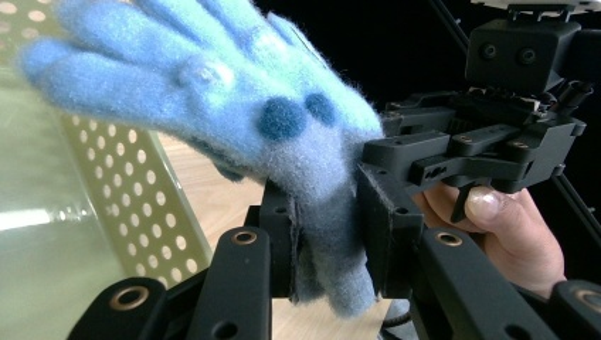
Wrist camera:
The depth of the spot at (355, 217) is 0.095 m.
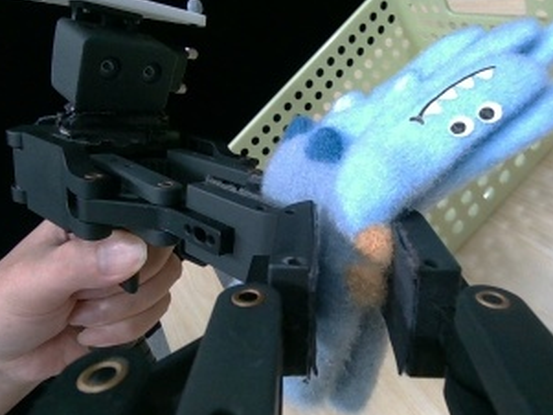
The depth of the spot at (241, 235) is 0.119 m.
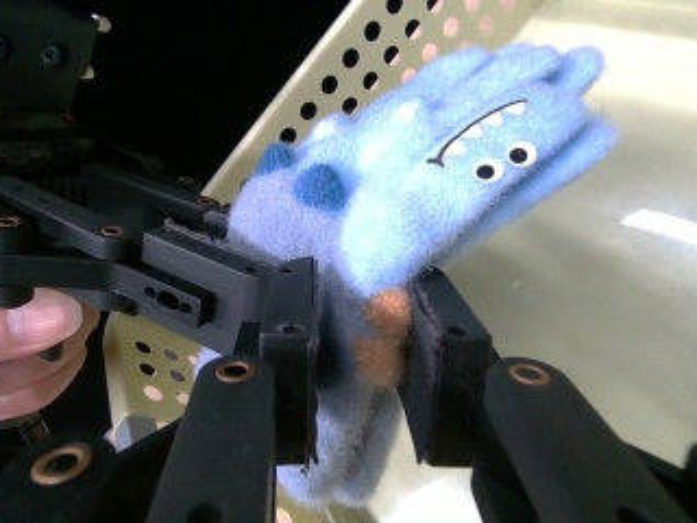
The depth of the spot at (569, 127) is 0.085 m.
